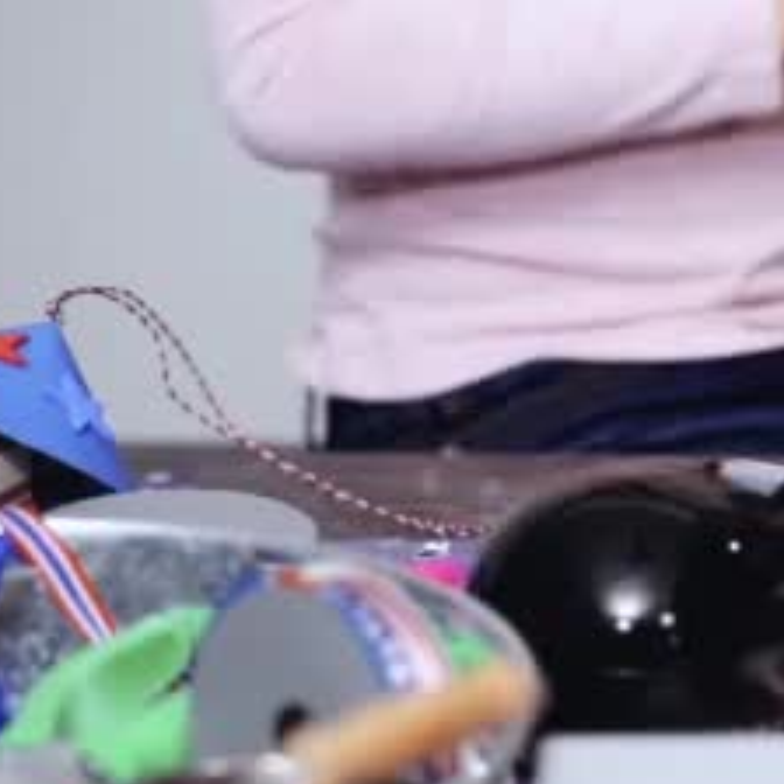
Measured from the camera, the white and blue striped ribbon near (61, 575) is 901mm away.
